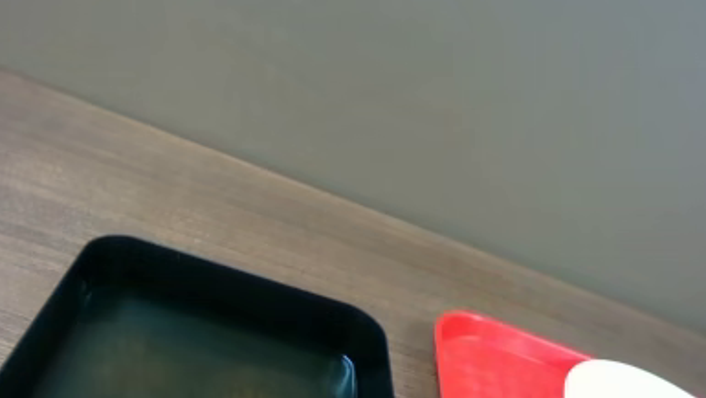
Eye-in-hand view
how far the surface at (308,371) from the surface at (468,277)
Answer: 26.3 cm
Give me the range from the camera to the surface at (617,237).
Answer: 65.9 cm
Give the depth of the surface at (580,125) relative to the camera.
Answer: 60.9 cm
